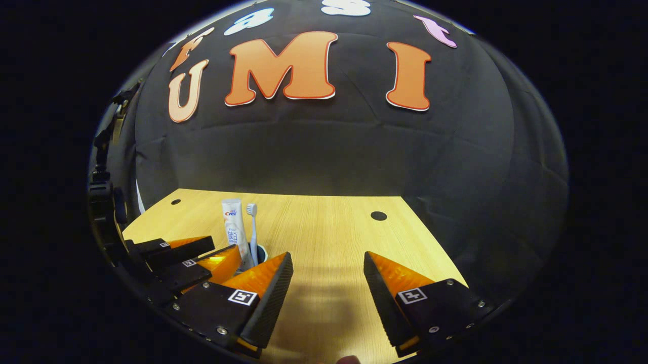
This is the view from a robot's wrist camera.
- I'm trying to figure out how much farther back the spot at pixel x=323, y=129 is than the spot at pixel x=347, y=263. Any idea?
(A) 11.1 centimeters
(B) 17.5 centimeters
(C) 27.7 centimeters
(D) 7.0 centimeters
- B
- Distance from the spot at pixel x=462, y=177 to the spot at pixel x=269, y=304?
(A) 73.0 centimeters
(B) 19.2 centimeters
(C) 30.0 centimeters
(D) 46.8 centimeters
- A
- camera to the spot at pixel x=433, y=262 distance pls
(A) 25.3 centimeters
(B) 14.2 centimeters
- A
